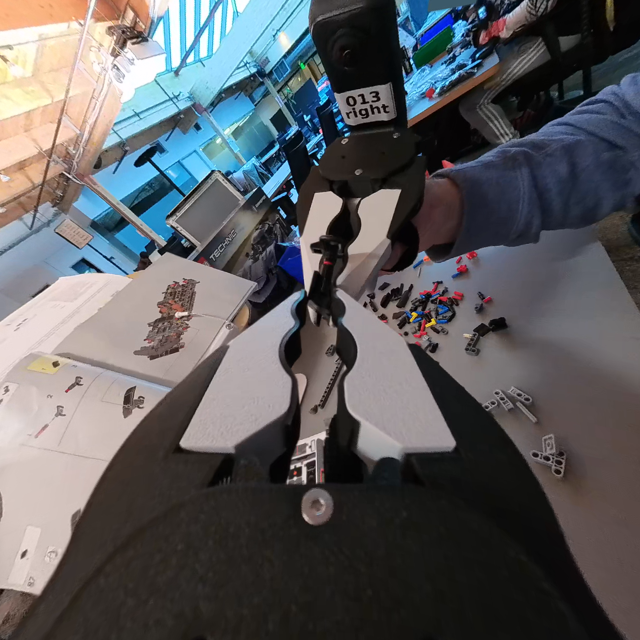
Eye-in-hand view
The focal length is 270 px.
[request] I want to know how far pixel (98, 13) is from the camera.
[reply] 326.9 centimeters
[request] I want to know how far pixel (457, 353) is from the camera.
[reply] 36.4 centimeters
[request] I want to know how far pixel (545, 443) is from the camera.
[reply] 24.9 centimeters
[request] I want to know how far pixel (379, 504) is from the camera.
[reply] 4.9 centimeters
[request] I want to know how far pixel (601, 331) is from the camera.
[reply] 28.3 centimeters
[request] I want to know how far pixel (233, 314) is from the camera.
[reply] 45.7 centimeters
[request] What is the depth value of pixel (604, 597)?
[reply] 18.2 centimeters
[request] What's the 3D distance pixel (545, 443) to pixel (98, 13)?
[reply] 568.9 centimeters
